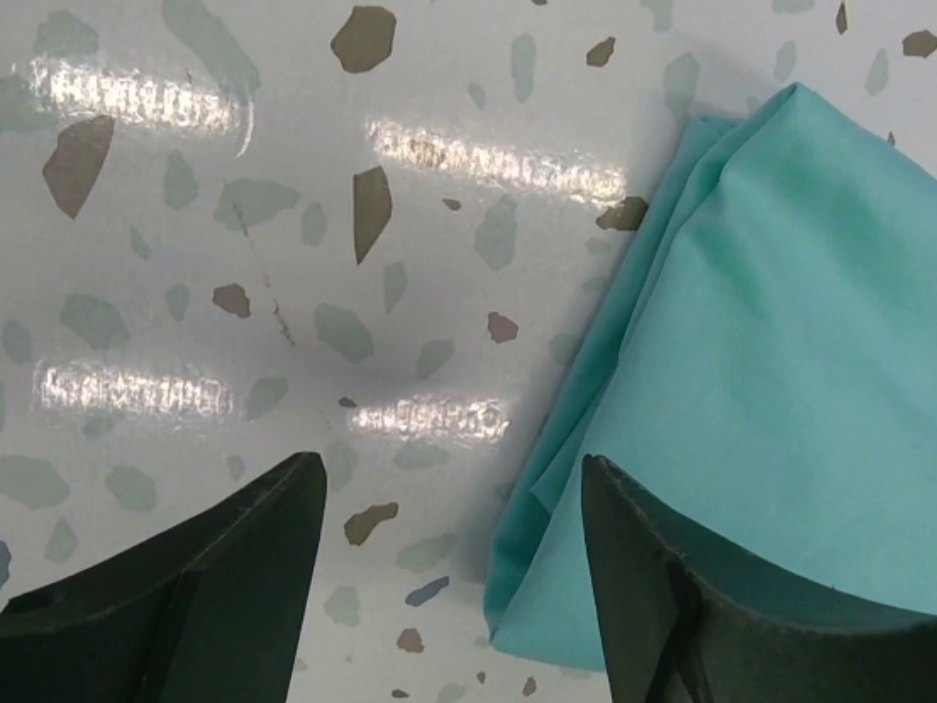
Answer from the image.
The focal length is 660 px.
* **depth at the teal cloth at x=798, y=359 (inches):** 8.1
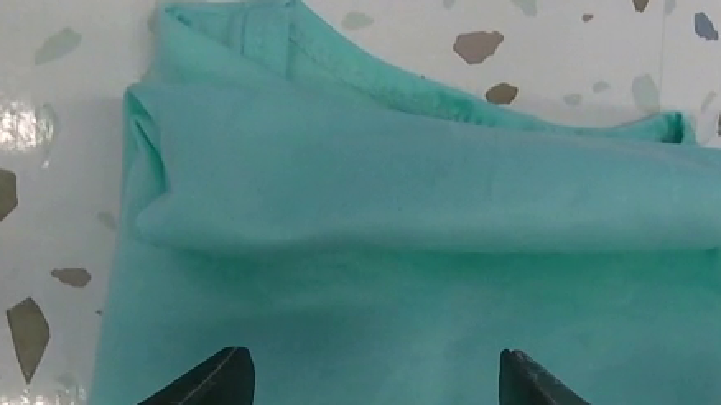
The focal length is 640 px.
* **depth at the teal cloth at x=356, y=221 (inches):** 6.6
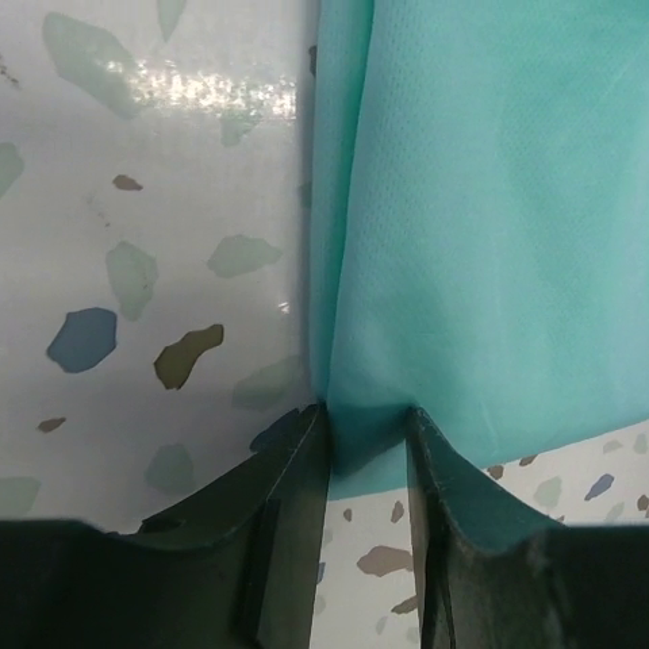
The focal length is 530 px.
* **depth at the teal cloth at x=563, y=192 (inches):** 6.7
